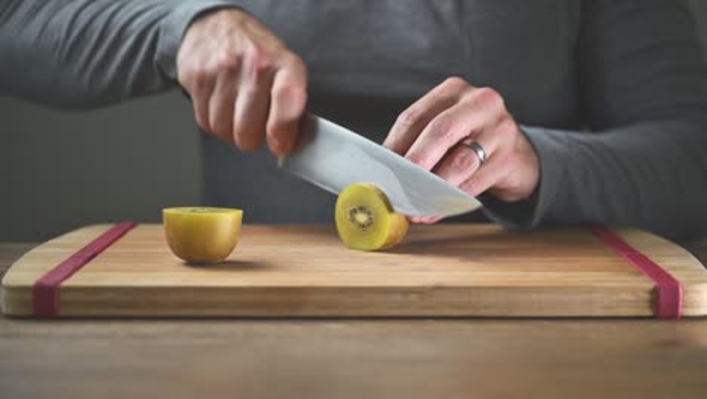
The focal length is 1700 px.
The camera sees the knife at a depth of 117.0 centimetres.
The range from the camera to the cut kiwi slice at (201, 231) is 108.1 centimetres.
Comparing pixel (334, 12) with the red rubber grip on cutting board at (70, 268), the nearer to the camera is the red rubber grip on cutting board at (70, 268).
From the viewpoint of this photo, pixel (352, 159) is 118.7 centimetres away.
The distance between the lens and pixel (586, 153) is 129.5 centimetres.
